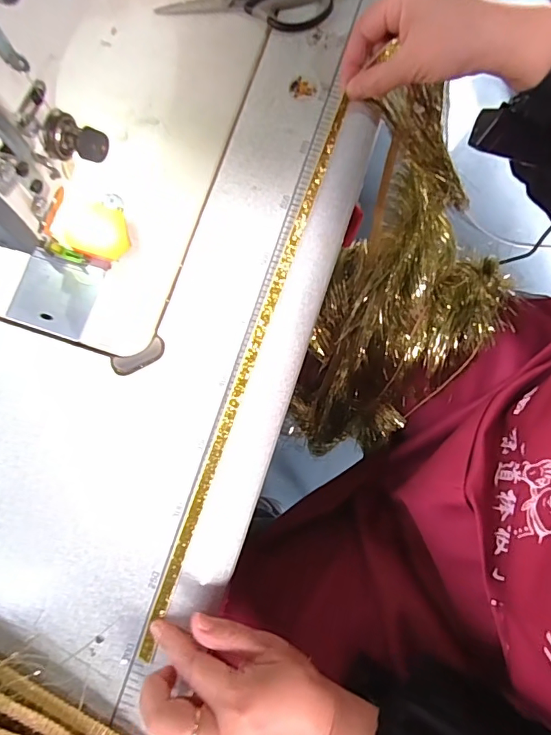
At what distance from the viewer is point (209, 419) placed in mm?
349

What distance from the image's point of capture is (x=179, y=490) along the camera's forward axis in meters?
0.340

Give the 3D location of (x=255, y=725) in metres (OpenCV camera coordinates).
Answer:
(-0.012, 0.215, 0.277)

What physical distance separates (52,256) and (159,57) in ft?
0.669

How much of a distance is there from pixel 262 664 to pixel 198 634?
4.6 cm

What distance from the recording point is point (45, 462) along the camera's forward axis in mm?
348

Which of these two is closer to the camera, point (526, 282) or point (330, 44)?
point (330, 44)

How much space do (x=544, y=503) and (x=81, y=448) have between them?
0.319 m

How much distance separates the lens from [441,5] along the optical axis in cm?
32.1

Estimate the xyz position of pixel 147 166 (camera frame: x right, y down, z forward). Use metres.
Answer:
(-0.107, -0.169, 0.387)

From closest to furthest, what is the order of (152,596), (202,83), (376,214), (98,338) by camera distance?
1. (152,596)
2. (98,338)
3. (202,83)
4. (376,214)

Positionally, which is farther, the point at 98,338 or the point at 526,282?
the point at 526,282

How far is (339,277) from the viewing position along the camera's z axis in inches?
18.24

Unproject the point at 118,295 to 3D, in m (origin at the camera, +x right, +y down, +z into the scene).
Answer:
(-0.126, -0.058, 0.371)

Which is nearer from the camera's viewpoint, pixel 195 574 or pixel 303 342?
pixel 195 574

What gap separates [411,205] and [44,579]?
1.485 feet

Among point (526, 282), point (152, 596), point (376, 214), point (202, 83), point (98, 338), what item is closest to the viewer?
point (152, 596)

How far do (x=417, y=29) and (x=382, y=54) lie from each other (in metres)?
0.037

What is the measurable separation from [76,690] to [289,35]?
0.537 metres

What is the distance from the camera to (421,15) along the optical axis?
1.068 ft

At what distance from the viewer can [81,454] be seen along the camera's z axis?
1.142 feet

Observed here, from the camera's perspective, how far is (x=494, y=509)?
14.27 inches

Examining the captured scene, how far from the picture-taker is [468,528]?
0.360m
